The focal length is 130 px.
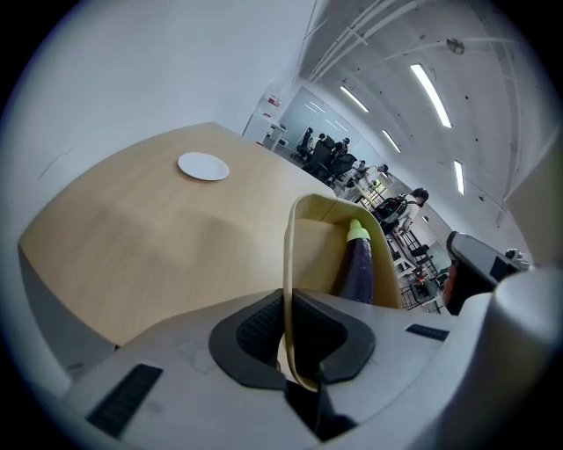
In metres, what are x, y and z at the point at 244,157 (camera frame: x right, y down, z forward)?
(-0.167, -0.290, 0.529)

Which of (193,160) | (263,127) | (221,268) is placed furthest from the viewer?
(263,127)

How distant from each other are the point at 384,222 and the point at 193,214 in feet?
6.631

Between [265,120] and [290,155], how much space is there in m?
2.791

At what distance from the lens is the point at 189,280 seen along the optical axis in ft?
0.557

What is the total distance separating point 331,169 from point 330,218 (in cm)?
253.8

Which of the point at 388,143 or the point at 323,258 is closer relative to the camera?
the point at 323,258

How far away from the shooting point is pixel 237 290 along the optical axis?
20.3 cm

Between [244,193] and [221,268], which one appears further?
[244,193]

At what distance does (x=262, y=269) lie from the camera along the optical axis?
256mm

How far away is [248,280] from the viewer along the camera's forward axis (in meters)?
0.225

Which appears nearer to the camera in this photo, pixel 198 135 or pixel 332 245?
pixel 332 245

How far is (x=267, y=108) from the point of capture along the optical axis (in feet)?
4.514

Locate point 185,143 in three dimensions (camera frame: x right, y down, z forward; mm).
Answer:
(-348, -289, 368)

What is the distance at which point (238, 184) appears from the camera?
15.37 inches

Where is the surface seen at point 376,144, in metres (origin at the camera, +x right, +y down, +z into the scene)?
(3.648, -3.127, 4.093)

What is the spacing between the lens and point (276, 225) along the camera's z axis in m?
0.366

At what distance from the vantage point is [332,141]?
2.013 metres

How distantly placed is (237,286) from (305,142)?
434.1 cm

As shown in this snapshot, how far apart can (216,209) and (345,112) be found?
219.62 inches

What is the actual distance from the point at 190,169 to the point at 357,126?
5.737 metres

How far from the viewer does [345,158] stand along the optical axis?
7.031 feet

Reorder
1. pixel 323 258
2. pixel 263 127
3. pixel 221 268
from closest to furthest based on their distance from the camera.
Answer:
pixel 323 258 < pixel 221 268 < pixel 263 127
